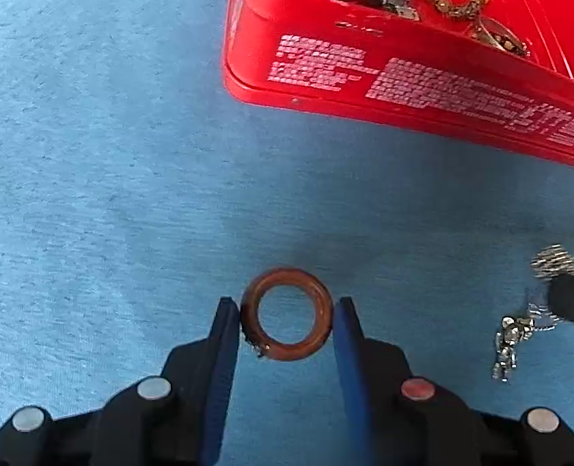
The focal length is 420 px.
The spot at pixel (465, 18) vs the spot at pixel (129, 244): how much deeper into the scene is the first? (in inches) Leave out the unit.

3.8

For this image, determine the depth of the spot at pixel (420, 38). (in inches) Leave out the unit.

5.4

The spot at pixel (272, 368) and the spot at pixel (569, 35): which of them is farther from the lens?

spot at pixel (569, 35)

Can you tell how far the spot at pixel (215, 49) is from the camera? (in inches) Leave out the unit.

7.3

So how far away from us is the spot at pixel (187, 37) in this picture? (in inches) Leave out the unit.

7.2

